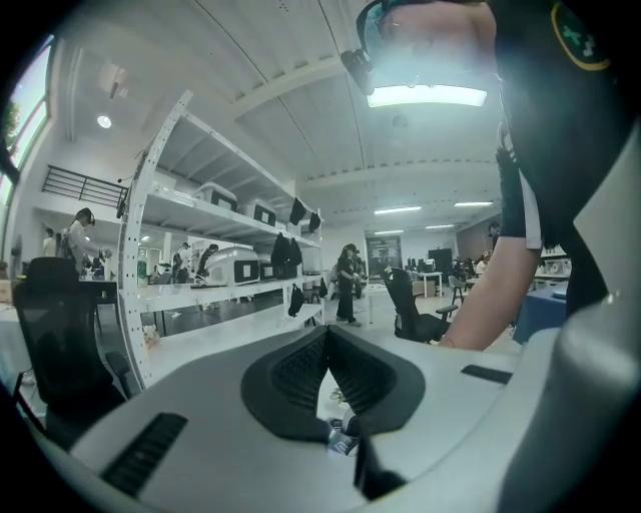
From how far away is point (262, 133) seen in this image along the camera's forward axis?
1.69 meters

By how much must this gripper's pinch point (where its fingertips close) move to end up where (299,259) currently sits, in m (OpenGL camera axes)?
(-0.223, -0.004, -1.338)

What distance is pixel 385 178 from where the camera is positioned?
2825mm

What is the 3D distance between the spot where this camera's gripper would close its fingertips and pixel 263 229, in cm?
106.1

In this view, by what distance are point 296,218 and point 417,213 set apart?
15.781ft

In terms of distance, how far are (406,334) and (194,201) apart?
194.7 cm

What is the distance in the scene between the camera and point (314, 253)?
5.65m

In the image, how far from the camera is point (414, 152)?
2.15 metres

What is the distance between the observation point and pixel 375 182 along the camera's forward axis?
320.6cm

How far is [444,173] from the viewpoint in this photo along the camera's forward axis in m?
2.47

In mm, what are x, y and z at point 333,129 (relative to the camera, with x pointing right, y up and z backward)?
(151, 1729, -1766)

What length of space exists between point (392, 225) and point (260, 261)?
479.8 centimetres

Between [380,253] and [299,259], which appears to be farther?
[380,253]

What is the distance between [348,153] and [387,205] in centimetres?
278.6

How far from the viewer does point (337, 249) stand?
5.42 m

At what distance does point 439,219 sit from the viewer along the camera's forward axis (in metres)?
4.60

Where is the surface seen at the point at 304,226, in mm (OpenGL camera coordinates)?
(-337, 513, -2911)

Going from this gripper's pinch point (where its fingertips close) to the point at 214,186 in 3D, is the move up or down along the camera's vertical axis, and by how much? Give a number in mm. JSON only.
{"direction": "up", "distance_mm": 472}

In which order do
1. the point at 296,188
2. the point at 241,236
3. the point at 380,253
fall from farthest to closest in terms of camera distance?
the point at 380,253, the point at 296,188, the point at 241,236

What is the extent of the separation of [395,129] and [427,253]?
4.50m

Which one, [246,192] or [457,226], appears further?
[457,226]

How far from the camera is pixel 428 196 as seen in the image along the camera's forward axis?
12.299 ft

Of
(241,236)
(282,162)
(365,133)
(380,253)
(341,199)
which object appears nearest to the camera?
(241,236)

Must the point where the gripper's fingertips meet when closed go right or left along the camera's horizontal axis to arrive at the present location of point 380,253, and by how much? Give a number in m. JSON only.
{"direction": "right", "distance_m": 2.001}

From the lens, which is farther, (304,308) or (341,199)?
(341,199)

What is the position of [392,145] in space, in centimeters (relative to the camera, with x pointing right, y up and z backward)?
(115.0, 177.1, -205.0)

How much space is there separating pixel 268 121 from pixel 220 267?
1885 millimetres
